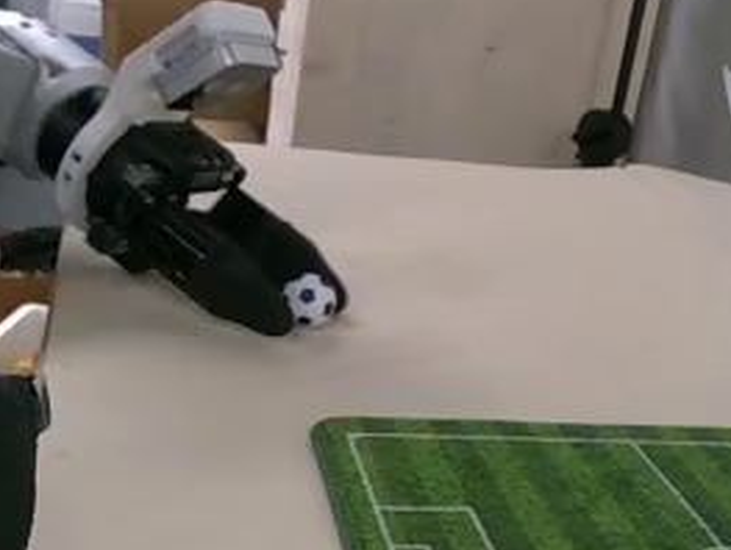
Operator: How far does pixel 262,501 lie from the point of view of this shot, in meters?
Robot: 0.323
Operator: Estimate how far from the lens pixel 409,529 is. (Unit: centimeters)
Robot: 31.7
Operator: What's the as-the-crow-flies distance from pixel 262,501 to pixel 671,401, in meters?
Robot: 0.187
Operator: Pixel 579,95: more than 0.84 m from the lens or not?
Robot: yes
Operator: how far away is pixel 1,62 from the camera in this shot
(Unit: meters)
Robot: 0.466
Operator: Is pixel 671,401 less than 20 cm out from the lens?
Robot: no
